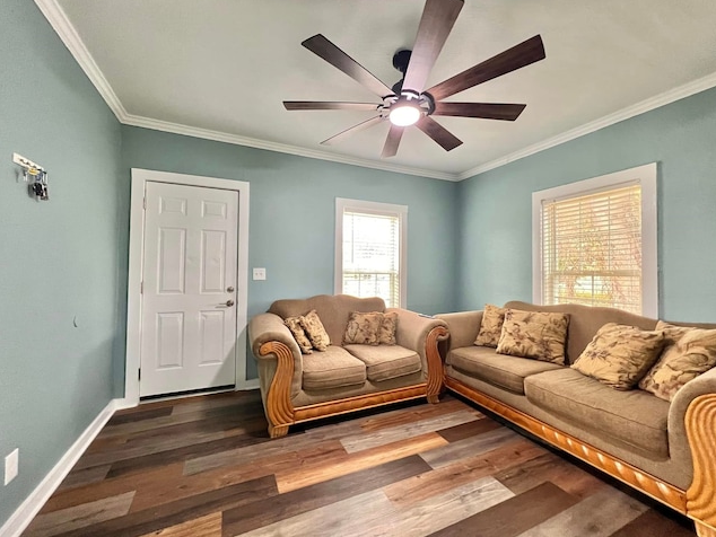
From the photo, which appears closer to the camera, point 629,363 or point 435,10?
point 435,10

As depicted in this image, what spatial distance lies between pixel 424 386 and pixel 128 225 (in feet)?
10.3

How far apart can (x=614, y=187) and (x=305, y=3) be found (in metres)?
2.88

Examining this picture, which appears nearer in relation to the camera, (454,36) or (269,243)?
(454,36)

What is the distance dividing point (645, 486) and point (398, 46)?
9.37ft

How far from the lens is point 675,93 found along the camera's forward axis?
7.30ft

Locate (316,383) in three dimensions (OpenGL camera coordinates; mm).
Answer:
(-320, -890, -2307)

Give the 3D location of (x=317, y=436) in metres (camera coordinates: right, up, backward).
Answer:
(-0.30, -1.27, -2.26)

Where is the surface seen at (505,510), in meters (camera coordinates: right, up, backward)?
(0.77, -1.27, -1.55)

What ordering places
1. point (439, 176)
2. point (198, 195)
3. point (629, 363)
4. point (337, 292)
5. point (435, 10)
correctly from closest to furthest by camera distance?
point (435, 10) < point (629, 363) < point (198, 195) < point (337, 292) < point (439, 176)

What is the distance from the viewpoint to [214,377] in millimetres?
3039

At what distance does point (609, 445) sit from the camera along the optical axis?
1.73 metres

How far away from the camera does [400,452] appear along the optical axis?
2.04 metres

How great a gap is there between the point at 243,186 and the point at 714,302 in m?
4.04

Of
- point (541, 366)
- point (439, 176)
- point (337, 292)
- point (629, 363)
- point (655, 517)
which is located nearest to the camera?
point (655, 517)

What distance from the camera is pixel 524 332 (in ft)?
8.80

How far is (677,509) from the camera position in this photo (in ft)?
4.80

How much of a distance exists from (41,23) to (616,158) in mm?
4101

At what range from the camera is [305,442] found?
2166 mm

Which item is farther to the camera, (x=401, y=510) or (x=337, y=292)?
(x=337, y=292)

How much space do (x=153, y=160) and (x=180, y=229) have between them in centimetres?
69

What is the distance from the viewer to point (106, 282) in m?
2.48

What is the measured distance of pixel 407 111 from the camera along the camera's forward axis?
183cm
